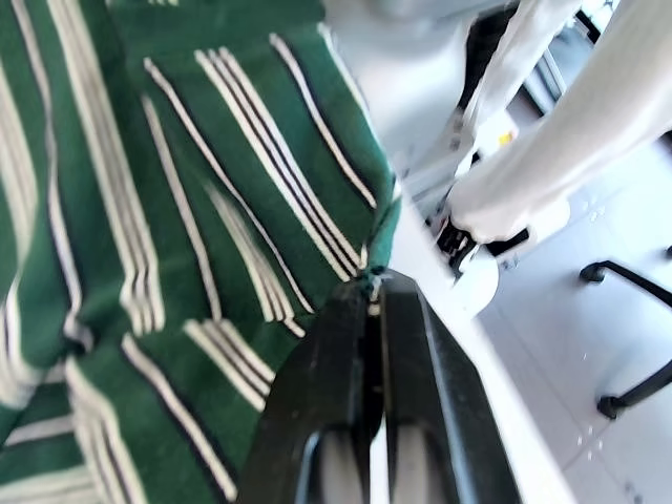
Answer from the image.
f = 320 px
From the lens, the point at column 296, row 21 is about 13cm away.
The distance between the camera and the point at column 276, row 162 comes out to 13cm.
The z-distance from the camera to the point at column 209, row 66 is 13cm.
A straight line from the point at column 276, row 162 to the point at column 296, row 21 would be 6cm long.
